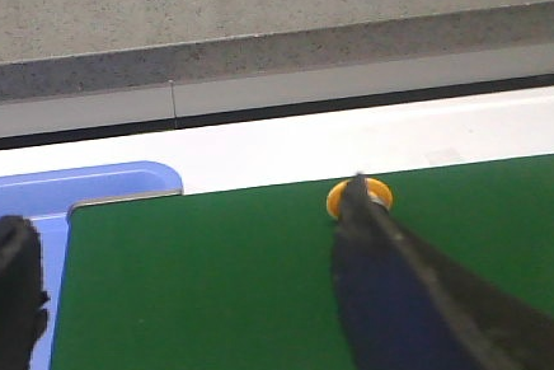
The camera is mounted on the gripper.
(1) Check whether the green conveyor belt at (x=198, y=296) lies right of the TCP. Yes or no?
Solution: Yes
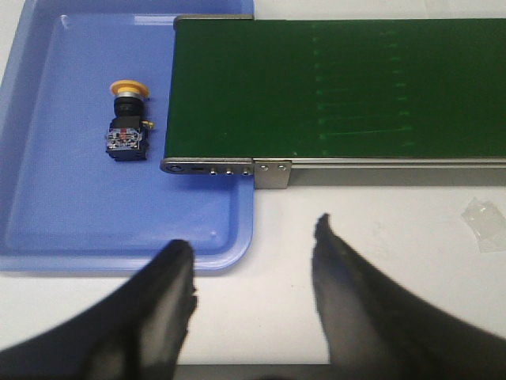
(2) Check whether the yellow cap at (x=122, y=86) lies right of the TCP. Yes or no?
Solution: No
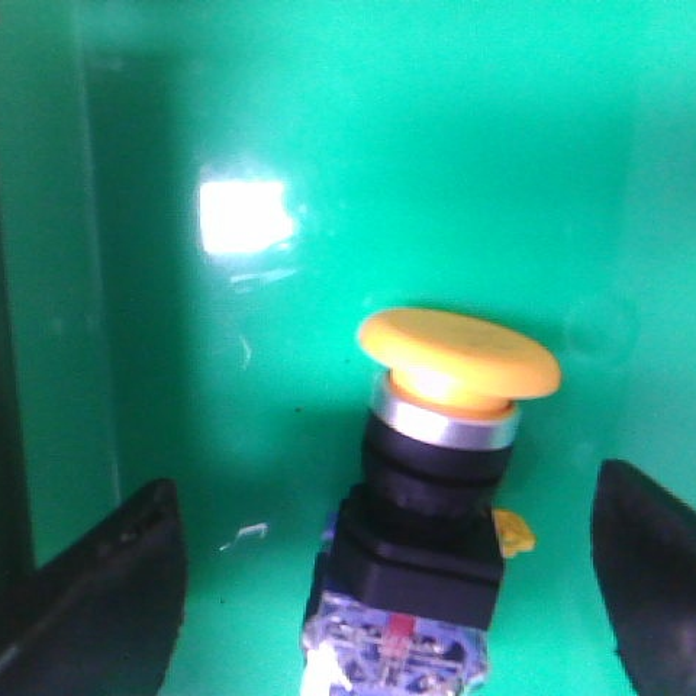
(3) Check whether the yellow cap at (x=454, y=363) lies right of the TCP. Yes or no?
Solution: Yes
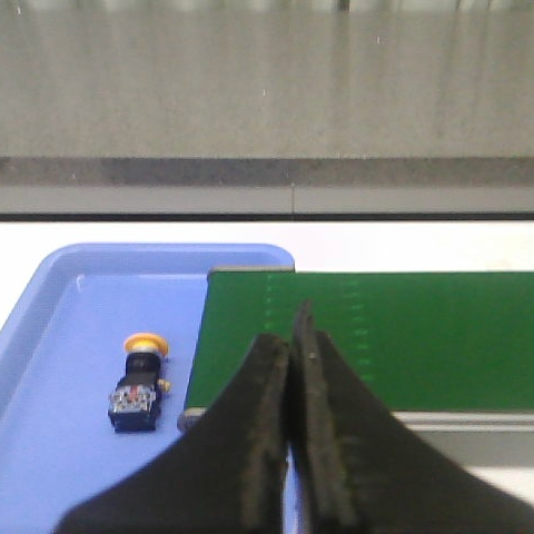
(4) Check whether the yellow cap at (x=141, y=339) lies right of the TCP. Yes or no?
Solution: No
